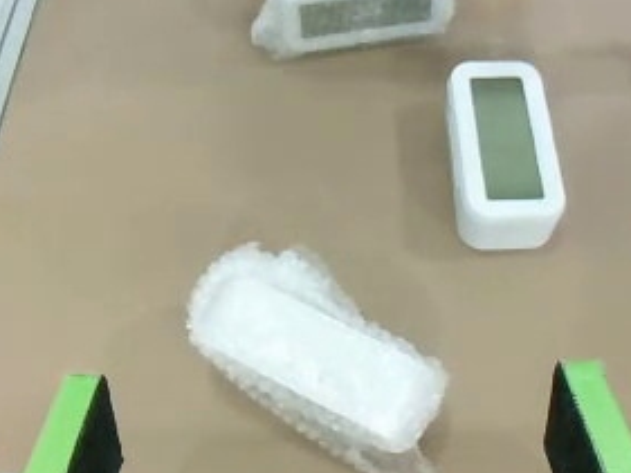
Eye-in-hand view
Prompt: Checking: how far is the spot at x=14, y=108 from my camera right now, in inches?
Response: About 26in from the camera.

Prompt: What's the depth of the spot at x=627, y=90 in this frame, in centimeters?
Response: I'd estimate 64cm.

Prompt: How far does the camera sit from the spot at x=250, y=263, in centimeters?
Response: It's roughly 49cm from the lens.

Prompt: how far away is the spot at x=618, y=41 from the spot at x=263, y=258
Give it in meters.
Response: It comes to 0.39m.

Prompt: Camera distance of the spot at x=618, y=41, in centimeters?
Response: The camera is 66cm from the spot at x=618, y=41.

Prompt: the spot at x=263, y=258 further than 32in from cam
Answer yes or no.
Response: no

